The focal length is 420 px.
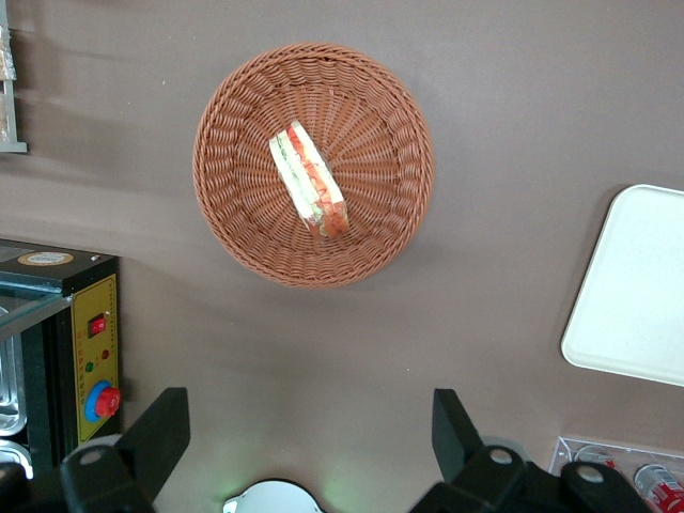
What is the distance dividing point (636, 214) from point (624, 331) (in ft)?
0.556

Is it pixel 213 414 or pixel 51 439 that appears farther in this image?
pixel 213 414

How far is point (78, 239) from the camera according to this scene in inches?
23.86

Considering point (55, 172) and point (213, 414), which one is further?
point (213, 414)

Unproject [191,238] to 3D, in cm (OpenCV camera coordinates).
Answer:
(-22.0, -3.3, 59.4)

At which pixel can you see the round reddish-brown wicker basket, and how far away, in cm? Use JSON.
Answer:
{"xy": [229, 117], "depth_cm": 51.3}

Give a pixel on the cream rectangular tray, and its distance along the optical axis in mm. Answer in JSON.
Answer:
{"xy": [636, 289], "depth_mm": 571}

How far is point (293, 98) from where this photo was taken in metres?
0.526

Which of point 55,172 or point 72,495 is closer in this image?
point 72,495

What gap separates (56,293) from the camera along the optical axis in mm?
498

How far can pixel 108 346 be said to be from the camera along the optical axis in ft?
2.015

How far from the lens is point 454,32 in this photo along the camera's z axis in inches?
19.72

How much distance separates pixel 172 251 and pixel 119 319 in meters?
0.147

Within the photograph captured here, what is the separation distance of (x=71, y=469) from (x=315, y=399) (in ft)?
1.895

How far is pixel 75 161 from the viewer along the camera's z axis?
575 millimetres

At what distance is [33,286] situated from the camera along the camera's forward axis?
496 millimetres

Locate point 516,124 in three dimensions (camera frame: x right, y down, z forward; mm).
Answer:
(219, -175, 525)

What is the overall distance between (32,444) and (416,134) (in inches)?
24.82

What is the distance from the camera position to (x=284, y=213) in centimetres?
56.0
